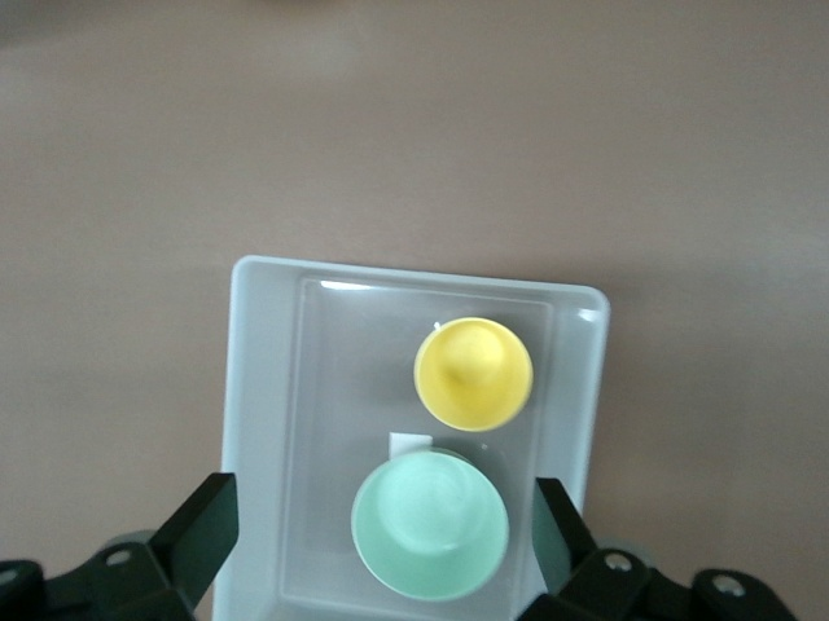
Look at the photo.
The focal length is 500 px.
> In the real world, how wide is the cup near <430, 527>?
12.1 cm.
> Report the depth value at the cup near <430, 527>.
43.3 cm.
